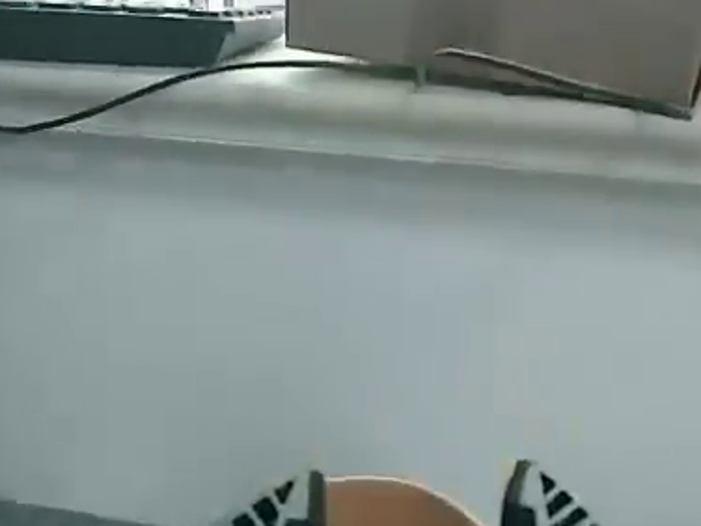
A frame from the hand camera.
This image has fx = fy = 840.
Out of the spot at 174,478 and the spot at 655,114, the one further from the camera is the spot at 174,478.
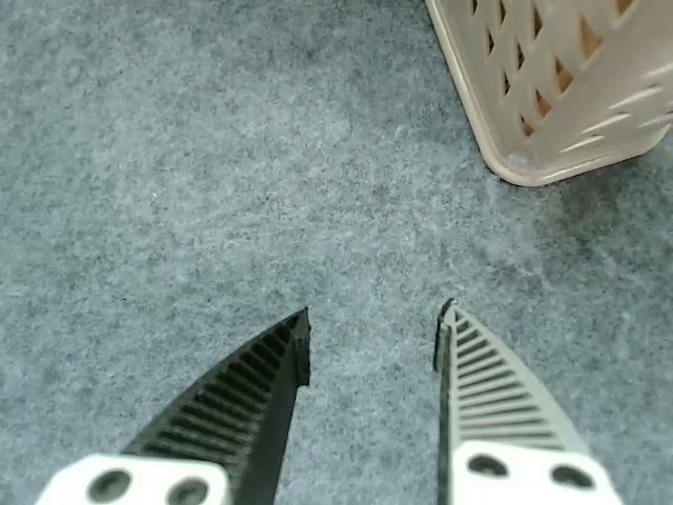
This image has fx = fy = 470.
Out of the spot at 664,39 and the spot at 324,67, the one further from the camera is the spot at 324,67.
